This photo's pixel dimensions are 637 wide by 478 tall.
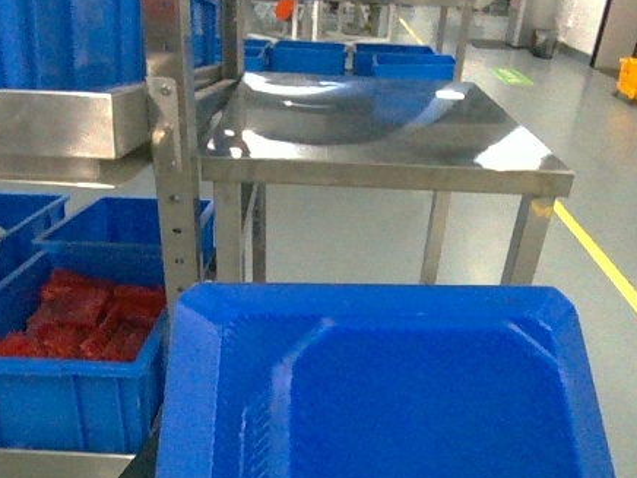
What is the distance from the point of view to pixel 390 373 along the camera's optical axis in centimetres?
6.4

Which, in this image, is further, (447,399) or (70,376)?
(70,376)

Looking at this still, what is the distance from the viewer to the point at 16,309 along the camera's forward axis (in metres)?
1.122

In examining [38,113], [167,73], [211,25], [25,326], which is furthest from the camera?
[211,25]

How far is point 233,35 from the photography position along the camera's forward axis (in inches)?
52.24

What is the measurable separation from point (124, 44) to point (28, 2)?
1.062ft

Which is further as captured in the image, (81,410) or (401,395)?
(81,410)

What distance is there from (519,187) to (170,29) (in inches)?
20.99

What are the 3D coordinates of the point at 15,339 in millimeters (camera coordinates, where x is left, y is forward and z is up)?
(530, 1008, -176)

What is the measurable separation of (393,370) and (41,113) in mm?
650

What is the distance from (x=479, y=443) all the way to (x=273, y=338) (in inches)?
0.99

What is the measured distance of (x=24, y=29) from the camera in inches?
24.36

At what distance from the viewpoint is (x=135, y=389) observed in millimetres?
869

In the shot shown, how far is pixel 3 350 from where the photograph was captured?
3.225ft

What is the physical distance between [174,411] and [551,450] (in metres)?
0.041

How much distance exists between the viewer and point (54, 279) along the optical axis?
1240 millimetres

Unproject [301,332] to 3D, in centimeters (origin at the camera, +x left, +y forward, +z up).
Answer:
(0.2, 6.5, -1.0)

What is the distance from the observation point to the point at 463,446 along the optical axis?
0.063 metres

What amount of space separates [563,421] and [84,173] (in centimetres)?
67.3

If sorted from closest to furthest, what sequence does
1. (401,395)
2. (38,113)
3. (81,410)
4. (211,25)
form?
(401,395) → (38,113) → (81,410) → (211,25)

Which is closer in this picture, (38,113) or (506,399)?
(506,399)

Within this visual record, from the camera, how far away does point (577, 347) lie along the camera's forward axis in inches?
2.65

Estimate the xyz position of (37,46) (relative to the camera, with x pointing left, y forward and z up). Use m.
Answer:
(0.302, 0.639, 0.207)
